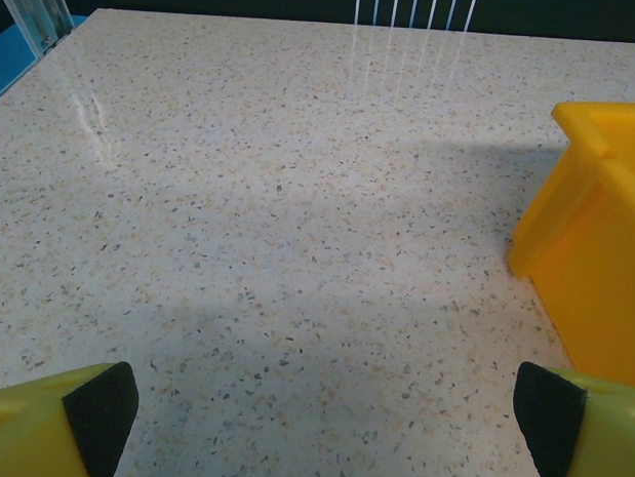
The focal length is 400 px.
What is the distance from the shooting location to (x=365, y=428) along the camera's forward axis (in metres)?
0.156

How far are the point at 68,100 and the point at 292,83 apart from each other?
0.564ft

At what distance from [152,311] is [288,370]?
0.071 m

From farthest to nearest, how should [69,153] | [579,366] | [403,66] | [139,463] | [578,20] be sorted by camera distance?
[578,20]
[403,66]
[69,153]
[579,366]
[139,463]

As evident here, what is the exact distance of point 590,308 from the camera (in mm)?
160

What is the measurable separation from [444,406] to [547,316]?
0.073 metres

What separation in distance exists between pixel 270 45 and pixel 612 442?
381mm

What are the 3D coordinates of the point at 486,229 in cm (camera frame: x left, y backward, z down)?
(-9.7, -22.7, -0.5)

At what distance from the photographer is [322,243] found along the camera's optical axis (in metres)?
0.217

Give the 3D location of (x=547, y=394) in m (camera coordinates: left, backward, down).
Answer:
(-0.047, -0.081, 0.032)

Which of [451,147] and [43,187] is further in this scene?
[451,147]

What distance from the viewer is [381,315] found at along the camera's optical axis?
18.9 centimetres

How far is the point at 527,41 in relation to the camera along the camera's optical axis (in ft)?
1.270

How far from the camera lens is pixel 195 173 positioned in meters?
0.251

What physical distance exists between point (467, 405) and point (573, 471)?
0.312ft

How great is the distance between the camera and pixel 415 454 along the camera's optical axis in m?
0.151

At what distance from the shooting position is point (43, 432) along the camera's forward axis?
0.214ft

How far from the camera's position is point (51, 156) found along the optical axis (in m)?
0.259

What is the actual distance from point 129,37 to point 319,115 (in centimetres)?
21.7

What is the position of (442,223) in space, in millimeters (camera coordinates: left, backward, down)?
(-72, -229, -9)

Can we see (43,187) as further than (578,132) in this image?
Yes

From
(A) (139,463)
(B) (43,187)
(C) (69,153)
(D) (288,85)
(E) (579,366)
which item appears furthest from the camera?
(D) (288,85)

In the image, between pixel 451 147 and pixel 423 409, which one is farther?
pixel 451 147
